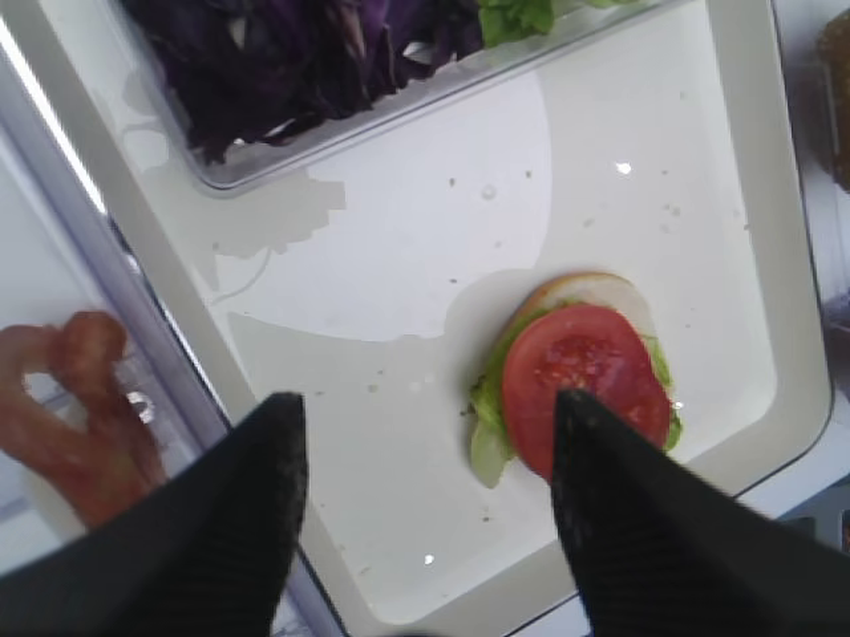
> Would you say the cream tray at pixel column 399, row 331 is less than 10 in from the gripper's fingertips? Reply YES or NO.
YES
